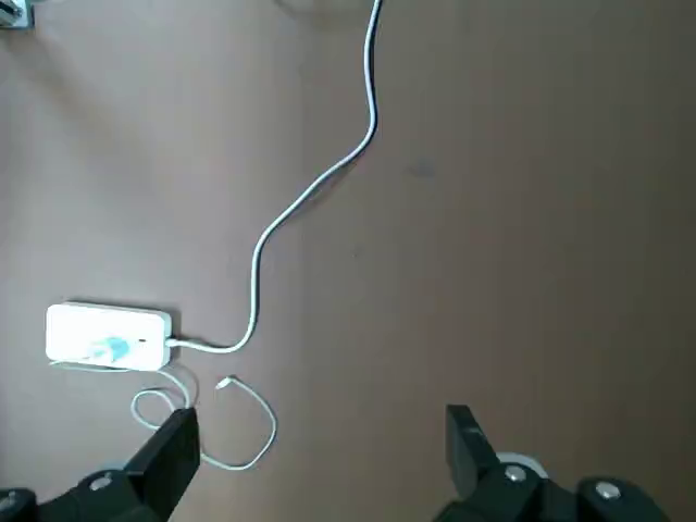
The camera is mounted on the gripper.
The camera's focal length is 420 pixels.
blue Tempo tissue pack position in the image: No blue Tempo tissue pack in this image.
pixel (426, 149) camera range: 62 centimeters.
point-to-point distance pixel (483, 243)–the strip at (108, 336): 58 centimeters.
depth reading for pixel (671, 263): 61 centimeters.
